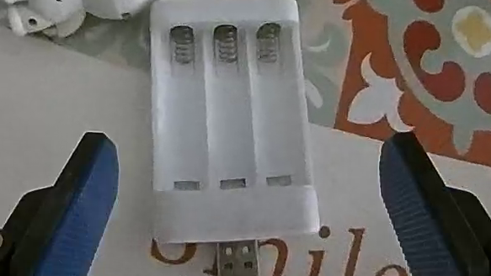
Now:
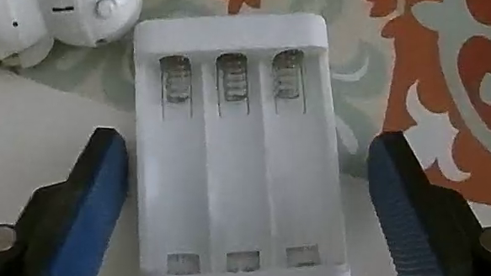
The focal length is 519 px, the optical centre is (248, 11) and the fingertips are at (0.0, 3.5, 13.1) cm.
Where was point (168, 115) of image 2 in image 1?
[175, 72]
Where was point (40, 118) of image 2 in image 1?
[68, 82]
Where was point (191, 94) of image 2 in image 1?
[193, 57]
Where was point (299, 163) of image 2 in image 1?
[277, 112]
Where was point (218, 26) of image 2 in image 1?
[216, 4]
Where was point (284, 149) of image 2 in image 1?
[265, 101]
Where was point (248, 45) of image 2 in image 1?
[239, 18]
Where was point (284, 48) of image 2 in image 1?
[266, 22]
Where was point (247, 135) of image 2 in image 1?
[237, 89]
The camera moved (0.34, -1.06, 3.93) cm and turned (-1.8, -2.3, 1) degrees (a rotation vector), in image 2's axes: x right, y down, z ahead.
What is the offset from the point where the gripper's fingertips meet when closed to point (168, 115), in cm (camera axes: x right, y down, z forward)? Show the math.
Same point in image 1: (175, 72)
Lens distortion: small
Corrected for the turn = (175, 72) rotated by (1.8, 2.3, -1) degrees = (197, 56)
Parallax in y = 56 − 115 = -59 px
Pixels from centre = 56 − 11 = 45 px
Depth = (focal length × move down − pixels from centre × move ahead) ÷ parallax = (519 × (-1.06) − 45 × 3.93) ÷ (-59) = (-550.14 − 176.85) ÷ (-59) = -726.99 ÷ (-59) = 12.3 cm
Right of the camera = (x − centre x) × depth ÷ focal length = (168 − 248) × 12.3 ÷ 519 = -1.9 cm
Down from the camera = (y − centre y) × depth ÷ focal length = (115 − 11) × 12.3 ÷ 519 = 2.5 cm
Offset = (right, down, depth) − fingertips = (-1.9, 2.5, 12.3) − (0.0, 3.5, 13.1) = (-1.9, -1.0, -0.8) cm
Is that point where the fingertips would close? maybe
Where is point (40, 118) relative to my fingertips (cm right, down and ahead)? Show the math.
Same point in image 1: (68, 82)
Lens distortion: too large to triangulate
Depth ≈ 12.6 cm
Right of the camera ≈ -5.5 cm
Down from the camera ≈ 2.8 cm
Offset = (right, down, depth) − fingertips = (-5.5, 2.8, 12.6) − (0.0, 3.5, 13.1) = (-5.5, -0.7, -0.5) cm
Is that point where the fingertips would close? no
